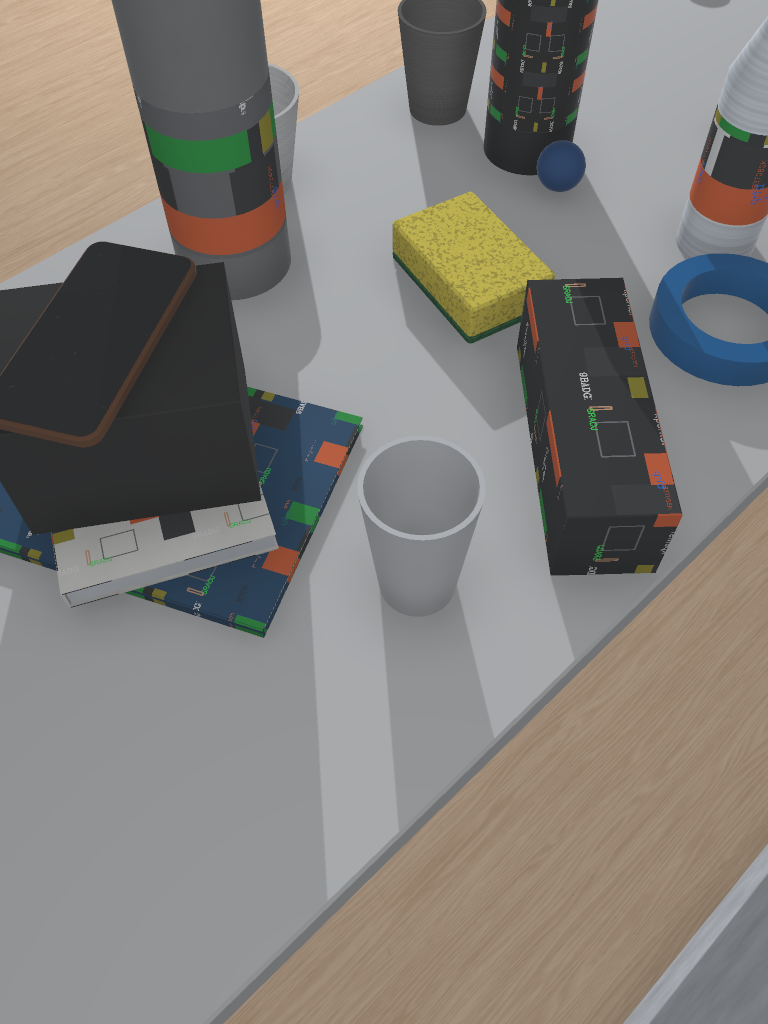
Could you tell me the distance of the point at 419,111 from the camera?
81.3 cm

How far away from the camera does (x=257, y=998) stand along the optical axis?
1.023m

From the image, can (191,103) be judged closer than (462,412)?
Yes

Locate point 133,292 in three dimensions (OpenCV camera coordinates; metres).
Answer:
(-0.142, -0.125, 0.520)

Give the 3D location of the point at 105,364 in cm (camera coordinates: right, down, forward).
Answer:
(-14.9, -7.9, 48.9)

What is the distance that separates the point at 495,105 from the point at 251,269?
25.2 centimetres

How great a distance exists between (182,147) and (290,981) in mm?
883

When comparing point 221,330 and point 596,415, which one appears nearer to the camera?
point 221,330

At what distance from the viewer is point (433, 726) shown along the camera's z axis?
0.508 meters

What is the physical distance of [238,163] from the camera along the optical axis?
605 mm

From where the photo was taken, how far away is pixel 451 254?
67.2cm

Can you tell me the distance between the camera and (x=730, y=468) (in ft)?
1.983

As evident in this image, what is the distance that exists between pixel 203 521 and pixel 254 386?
13.5cm

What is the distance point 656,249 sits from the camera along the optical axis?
0.725 meters

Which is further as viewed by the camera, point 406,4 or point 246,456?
point 406,4

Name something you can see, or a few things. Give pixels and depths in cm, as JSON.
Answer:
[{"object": "sponge", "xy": [467, 264], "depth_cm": 66.6}, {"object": "ball", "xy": [561, 166], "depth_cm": 73.5}]

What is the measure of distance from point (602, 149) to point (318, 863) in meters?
0.636

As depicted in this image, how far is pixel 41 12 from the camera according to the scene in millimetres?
2203
